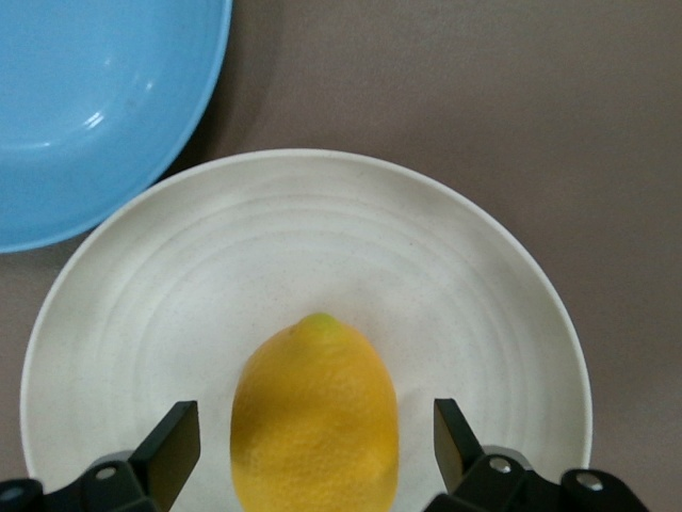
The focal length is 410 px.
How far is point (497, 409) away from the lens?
0.172 m

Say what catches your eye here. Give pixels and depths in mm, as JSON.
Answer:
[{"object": "lemon", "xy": [317, 421], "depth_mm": 129}]

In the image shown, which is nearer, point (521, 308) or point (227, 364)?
point (521, 308)

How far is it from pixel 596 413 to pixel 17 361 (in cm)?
26.4

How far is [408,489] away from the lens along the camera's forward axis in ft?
0.592

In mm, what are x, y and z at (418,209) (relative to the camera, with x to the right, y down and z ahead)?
(28, -18, 153)

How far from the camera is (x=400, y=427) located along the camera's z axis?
17.6 cm

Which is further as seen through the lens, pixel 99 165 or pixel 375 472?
pixel 99 165

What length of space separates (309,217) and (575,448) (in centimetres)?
13.6

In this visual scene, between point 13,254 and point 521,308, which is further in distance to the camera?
point 13,254

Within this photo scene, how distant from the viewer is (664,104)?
0.536 ft

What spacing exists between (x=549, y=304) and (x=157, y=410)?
0.551 ft

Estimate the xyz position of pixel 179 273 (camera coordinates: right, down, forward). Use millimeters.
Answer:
(-67, 6, 167)

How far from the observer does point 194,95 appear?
14.2 centimetres

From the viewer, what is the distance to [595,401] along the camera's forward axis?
0.602ft

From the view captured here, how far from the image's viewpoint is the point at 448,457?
0.130 meters

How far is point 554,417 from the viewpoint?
6.33 inches

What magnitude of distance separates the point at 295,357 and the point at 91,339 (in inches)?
3.53
